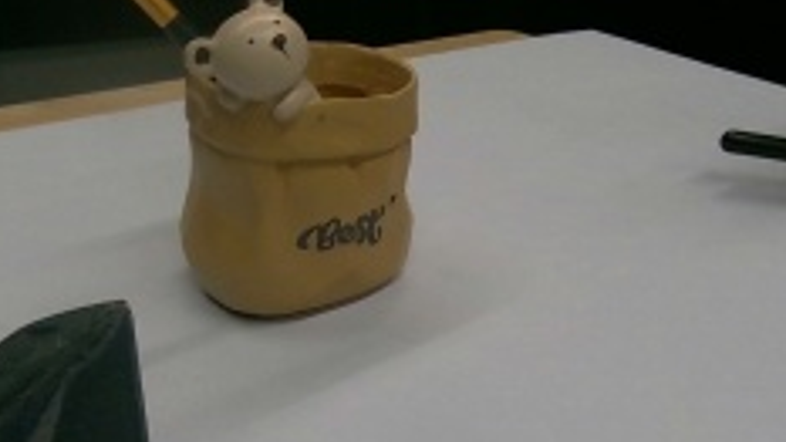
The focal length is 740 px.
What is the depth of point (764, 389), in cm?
24.8
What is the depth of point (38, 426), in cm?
6.9
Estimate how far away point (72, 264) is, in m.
0.278
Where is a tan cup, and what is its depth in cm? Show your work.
Location: (295, 217)
Opposite edges: (191, 177), (407, 183)
Apparent span = √((407 - 191)² + (183 - 177)²) = 216 px
Actual span ≈ 7.3 cm
Depth = focal length × actual span / apparent span = 740 × 7.3 / 216 = 25.0 cm
